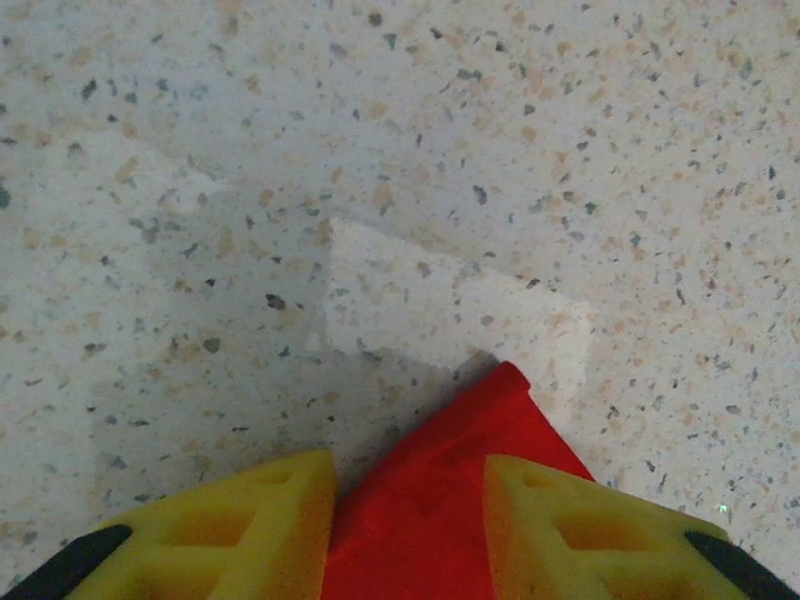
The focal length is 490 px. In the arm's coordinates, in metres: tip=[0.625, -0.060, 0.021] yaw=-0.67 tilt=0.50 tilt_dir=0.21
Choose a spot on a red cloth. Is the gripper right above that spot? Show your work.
Red cloth: pixel (406, 538)
Going straight down, the gripper lands at: (403, 474)
Error right in the image: about 0.001 m
Error up in the image: about -0.014 m
Image right, in the arm's axes = (cos(yaw), sin(yaw)) = (cos(-0.67), sin(-0.67)) = (0.784, -0.621)
Image up, in the arm's axes = (-sin(yaw), cos(yaw)) = (0.621, 0.784)
Move = error right * image right + error up * image up = 0.001 * (0.784, -0.621) + (-0.014) * (0.621, 0.784) = (-0.008, -0.012) m
Target = tip + move = (0.625, -0.060) + (-0.008, -0.012) = (0.617, -0.072) m
Length of the move = sqrt((-0.008)^2 + (-0.012)^2) = 0.014 m
Lined up (within 0.02 m)? 0.014 < 0.02, so yes
